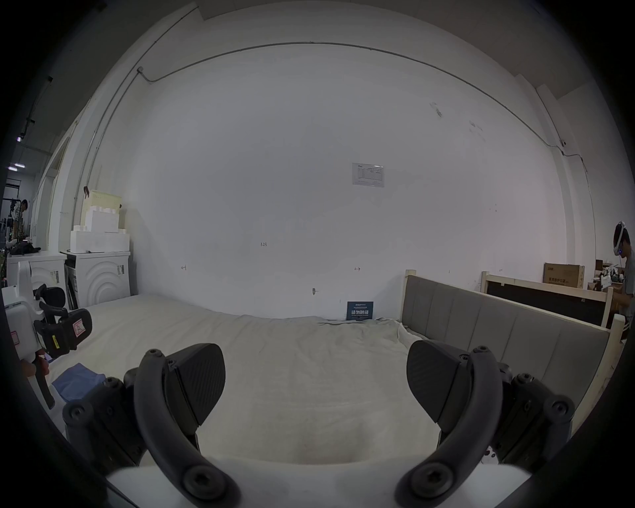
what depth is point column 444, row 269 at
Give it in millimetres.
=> 1202 millimetres
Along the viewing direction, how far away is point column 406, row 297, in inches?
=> 41.7 inches
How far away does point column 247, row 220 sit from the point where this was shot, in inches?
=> 46.1 inches
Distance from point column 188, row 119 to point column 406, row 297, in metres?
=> 2.261 metres
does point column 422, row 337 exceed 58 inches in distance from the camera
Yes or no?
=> no
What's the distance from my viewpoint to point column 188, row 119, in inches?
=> 44.5 inches
